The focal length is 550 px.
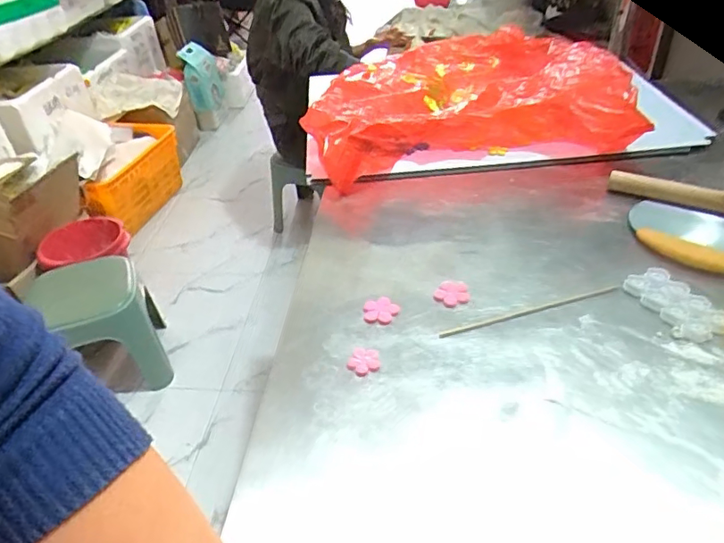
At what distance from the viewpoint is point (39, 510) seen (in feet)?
0.67

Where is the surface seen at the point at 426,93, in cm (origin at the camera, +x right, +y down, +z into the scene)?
(9.8, -27.1, 82.9)

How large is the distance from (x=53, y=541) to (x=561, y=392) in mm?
367

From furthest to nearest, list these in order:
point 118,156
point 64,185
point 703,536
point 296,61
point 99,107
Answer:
point 99,107
point 118,156
point 64,185
point 296,61
point 703,536

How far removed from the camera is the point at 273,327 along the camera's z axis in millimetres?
1753

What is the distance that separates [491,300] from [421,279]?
7.7 centimetres

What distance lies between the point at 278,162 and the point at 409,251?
156.2 centimetres

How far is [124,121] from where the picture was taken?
2.44m

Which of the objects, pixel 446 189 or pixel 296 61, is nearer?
pixel 446 189

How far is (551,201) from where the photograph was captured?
0.69 m

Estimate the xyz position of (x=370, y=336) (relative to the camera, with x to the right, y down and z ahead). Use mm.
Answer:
(8, 61, 513)

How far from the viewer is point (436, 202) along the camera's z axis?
72.7cm

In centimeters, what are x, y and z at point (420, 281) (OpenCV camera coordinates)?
(6.1, 1.1, 57.0)

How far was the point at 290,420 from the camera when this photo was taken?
43.3 cm

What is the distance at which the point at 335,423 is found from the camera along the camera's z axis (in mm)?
436

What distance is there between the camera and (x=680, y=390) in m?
0.44

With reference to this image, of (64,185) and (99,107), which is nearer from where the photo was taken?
(64,185)

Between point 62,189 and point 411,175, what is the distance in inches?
56.19

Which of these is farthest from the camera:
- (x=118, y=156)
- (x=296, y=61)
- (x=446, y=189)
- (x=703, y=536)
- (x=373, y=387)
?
(x=118, y=156)

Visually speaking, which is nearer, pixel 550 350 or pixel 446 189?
pixel 550 350

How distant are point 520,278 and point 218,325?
4.451ft

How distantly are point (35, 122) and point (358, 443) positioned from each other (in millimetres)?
2178

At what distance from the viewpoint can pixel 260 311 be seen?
5.950 ft
